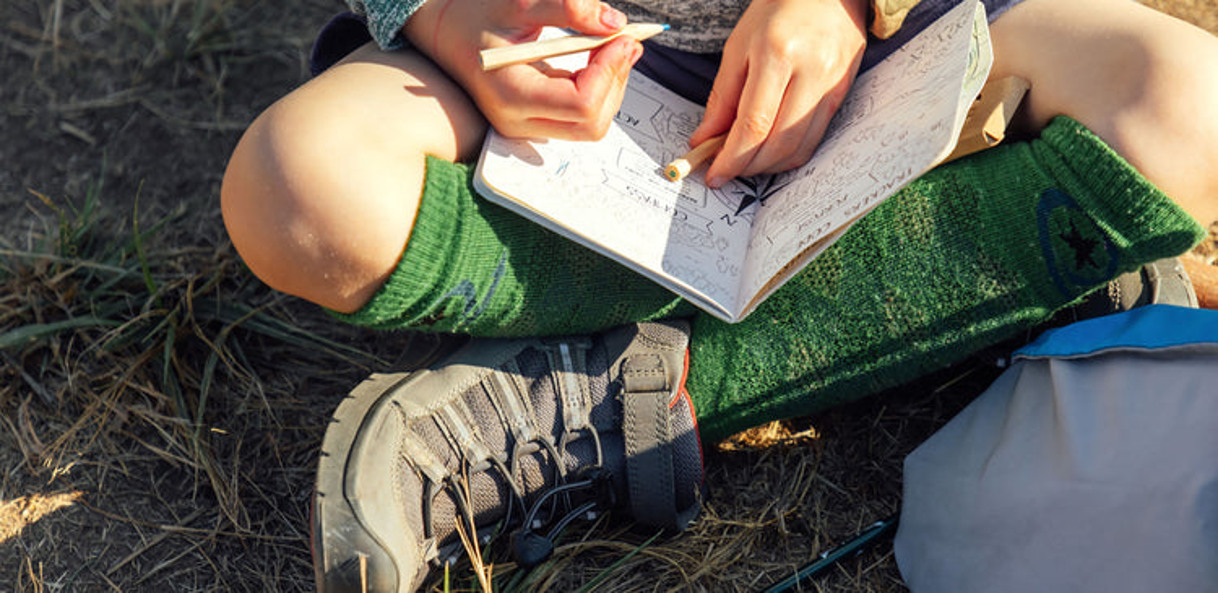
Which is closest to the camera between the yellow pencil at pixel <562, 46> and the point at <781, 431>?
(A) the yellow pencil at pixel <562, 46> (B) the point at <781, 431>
A
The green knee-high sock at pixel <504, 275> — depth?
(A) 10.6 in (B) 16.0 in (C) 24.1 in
C
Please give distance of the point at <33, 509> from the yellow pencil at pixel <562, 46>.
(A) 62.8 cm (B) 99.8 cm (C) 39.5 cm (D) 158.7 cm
C
